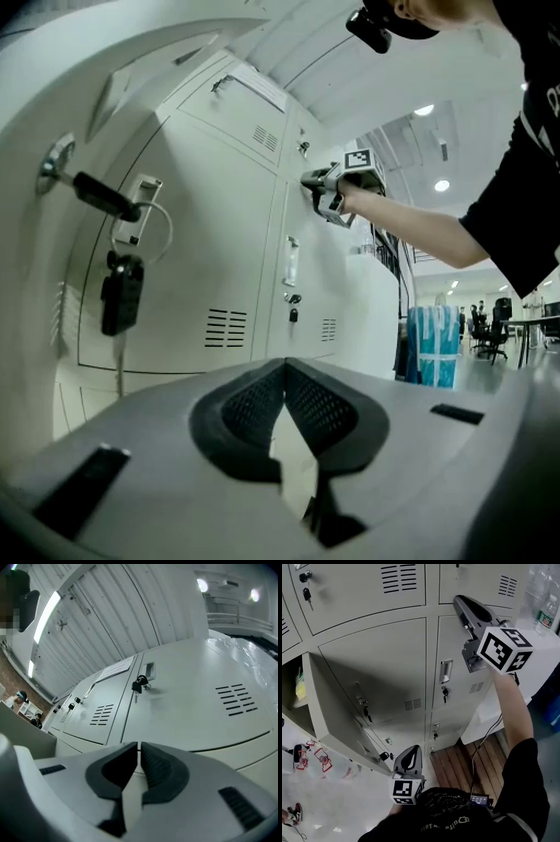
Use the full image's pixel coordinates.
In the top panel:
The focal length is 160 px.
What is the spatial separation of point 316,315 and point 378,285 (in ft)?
1.05

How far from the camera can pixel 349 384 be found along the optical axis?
0.07 m

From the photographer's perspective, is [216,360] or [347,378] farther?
[216,360]

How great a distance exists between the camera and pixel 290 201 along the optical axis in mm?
379

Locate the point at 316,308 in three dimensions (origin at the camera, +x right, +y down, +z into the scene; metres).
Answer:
(0.093, 0.074, 0.409)

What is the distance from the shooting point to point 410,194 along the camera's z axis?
4.23m

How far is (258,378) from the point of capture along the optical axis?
8.3 cm

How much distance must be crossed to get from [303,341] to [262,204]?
32.0 centimetres

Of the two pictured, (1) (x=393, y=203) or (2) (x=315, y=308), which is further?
(2) (x=315, y=308)

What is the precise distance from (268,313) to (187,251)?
0.592ft

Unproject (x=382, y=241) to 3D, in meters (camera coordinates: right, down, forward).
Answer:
(2.385, -0.905, 3.429)

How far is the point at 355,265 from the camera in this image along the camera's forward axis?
51.5 centimetres

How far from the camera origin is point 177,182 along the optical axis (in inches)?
8.45

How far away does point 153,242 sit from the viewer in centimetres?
19.3

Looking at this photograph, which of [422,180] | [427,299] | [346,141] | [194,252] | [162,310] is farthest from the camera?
[427,299]

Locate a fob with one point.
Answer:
[118, 294]

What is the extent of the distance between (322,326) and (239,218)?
1.096ft

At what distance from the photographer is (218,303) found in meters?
0.25
